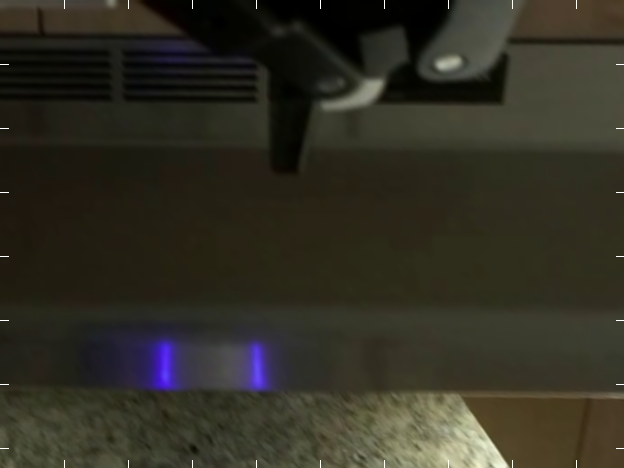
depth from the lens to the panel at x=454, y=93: 0.424 m
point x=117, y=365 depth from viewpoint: 0.296 m
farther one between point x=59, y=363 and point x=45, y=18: Point x=45, y=18
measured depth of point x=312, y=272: 0.327 m
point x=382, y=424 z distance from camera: 0.839 m
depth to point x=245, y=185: 0.376 m
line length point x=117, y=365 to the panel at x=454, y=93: 0.264 m
